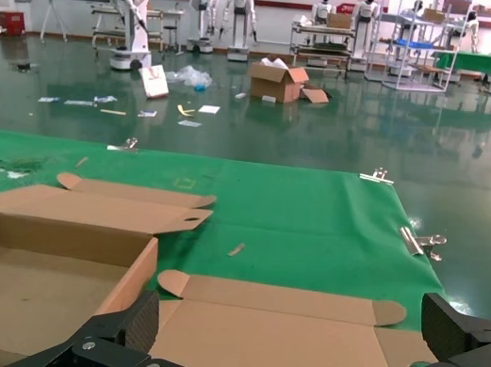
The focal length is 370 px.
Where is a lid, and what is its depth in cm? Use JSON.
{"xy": [276, 301], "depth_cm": 45.5}
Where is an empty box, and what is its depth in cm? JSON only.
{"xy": [41, 283], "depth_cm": 44.6}
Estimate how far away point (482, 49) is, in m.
5.99
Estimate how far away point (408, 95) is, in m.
5.21
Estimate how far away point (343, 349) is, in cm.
39.3
